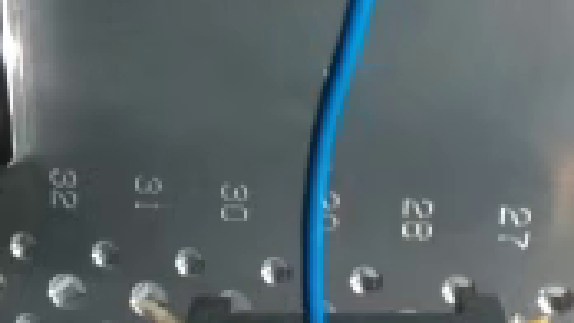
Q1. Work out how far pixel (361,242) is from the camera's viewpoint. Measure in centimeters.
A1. Pixel (361,242) sits about 21.0 centimeters away.

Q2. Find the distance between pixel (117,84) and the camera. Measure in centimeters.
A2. That's 21.6 centimeters.

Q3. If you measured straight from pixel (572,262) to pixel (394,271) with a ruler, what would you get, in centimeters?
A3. Approximately 3.7 centimeters.

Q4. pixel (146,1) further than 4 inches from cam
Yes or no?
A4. Yes

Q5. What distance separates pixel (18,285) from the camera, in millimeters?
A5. Estimated at 233 millimeters.

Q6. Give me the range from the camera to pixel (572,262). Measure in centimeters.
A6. Around 20.0 centimeters.

